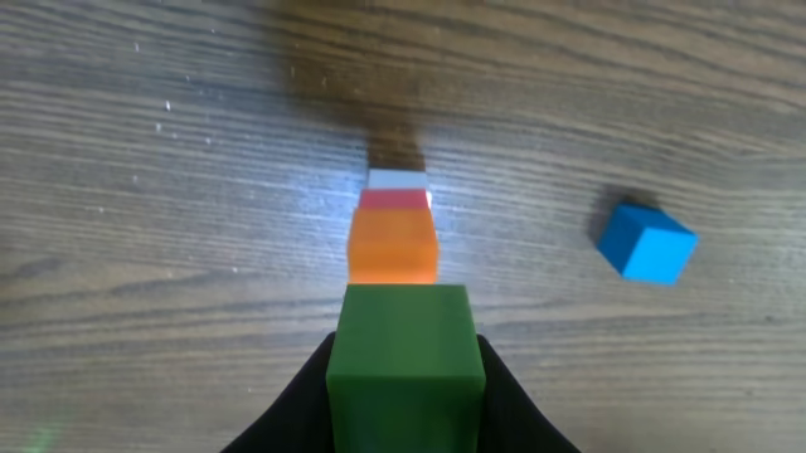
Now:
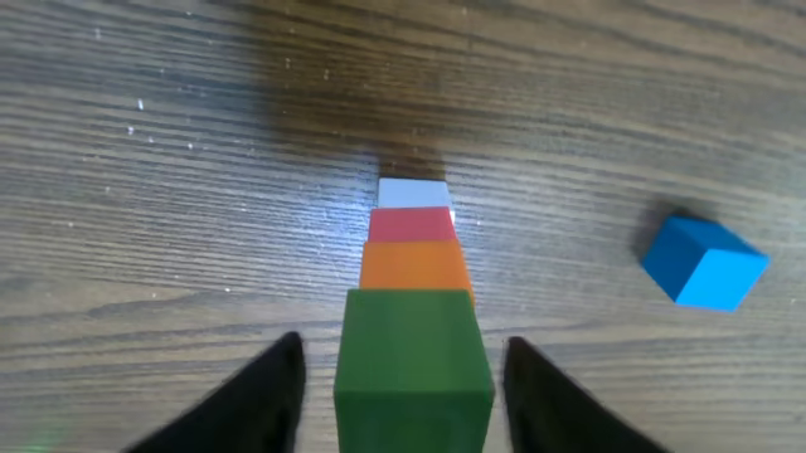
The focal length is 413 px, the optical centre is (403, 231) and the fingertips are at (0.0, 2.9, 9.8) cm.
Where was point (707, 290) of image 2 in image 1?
[655, 271]
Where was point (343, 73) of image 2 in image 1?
[338, 80]
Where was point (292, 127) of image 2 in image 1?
[295, 125]
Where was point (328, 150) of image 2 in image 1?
[324, 145]
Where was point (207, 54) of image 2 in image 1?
[226, 64]
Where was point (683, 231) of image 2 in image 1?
[631, 217]
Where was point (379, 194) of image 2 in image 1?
[369, 183]
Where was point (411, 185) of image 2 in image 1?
[396, 176]
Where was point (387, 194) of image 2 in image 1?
[375, 183]
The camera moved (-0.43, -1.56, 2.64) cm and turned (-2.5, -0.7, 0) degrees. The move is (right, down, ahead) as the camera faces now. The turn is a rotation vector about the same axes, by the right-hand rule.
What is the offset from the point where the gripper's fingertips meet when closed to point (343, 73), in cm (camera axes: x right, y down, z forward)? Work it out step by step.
In image 1: (338, 80)
Lens distortion: small
With the camera's turn undone = (338, 80) rotated by (2.5, 0.7, 0) degrees = (342, 60)
Disparity in y = 60 - 73 = -13 px
Pixels from centre = 60 - 231 = -171 px
Depth = (focal length * move down - pixels from centre * move ahead) / disparity = (413 * (-1.56) - (-171) * 2.64) / (-13) = (-644.28 - (-451.44)) / (-13) = -192.84 / (-13) = 14.8 cm
Right of the camera = (x - centre x) * depth / focal length = (343 - 403) * 14.8 / 413 = -2.2 cm
Down from the camera = (y - centre y) * depth / focal length = (73 - 231) * 14.8 / 413 = -5.7 cm
From the fingertips = (right, down, depth) - fingertips = (-2.2, -5.7, 14.8) - (0.0, 2.9, 9.8) = (-2.2, -8.6, 5.0) cm
Between the fingers? no
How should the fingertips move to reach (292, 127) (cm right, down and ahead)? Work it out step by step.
In image 1: (295, 125)
Lens distortion: small
With the camera's turn undone = (295, 125) rotated by (2.5, 0.7, 0) degrees = (299, 106)
Disparity in y = 106 - 127 = -21 px
Pixels from centre = 106 - 231 = -125 px
Depth = (focal length * move down - pixels from centre * move ahead) / disparity = (413 * (-1.56) - (-125) * 2.64) / (-21) = (-644.28 - (-330)) / (-21) = -314.28 / (-21) = 15.0 cm
Right of the camera = (x - centre x) * depth / focal length = (292 - 403) * 15.0 / 413 = -4.0 cm
Down from the camera = (y - centre y) * depth / focal length = (127 - 231) * 15.0 / 413 = -3.8 cm
From the fingertips = (right, down, depth) - fingertips = (-4.0, -3.8, 15.0) - (0.0, 2.9, 9.8) = (-4.0, -6.7, 5.2) cm
Between the fingers? no
